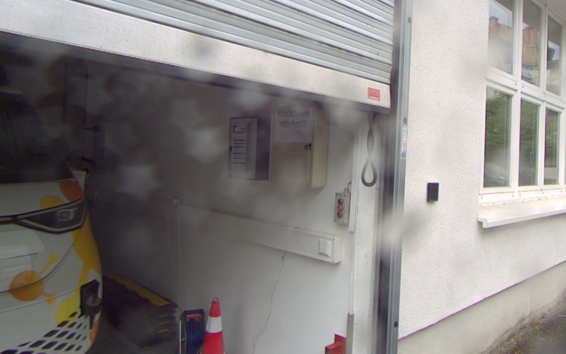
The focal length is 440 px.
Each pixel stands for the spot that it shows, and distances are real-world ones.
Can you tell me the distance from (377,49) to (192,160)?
5.84ft

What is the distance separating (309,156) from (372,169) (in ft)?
1.09

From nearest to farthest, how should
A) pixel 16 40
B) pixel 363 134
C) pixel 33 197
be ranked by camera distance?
pixel 16 40, pixel 363 134, pixel 33 197

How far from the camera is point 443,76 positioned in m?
2.51

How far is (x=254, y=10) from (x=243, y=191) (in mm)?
1580

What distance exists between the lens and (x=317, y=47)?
183 cm

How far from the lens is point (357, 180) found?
2242 mm

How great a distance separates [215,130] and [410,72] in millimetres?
1446

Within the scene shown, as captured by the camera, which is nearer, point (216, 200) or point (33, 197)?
point (33, 197)

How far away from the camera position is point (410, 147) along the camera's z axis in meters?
2.31

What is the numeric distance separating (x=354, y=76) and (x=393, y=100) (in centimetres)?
32

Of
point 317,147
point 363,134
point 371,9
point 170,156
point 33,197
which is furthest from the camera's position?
point 170,156

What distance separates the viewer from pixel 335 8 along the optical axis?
1.78 metres

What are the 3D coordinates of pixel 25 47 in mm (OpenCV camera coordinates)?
(-687, -334, 1208)

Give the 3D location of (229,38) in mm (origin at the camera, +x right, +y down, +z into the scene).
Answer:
(-182, -450, 1492)

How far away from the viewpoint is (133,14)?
1111mm

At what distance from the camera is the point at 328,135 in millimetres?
2398

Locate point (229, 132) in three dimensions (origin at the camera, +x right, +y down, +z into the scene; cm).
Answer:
(-34, -27, 282)

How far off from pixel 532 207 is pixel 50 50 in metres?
4.03

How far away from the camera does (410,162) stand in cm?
233

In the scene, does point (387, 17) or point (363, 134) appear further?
point (363, 134)

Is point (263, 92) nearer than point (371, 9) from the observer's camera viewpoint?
Yes

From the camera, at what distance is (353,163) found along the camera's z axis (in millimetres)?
2290
